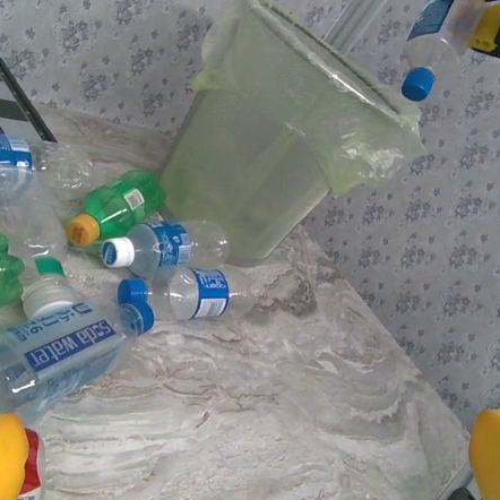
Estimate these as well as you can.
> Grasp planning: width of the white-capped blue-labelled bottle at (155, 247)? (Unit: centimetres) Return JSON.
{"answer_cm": 5.1}
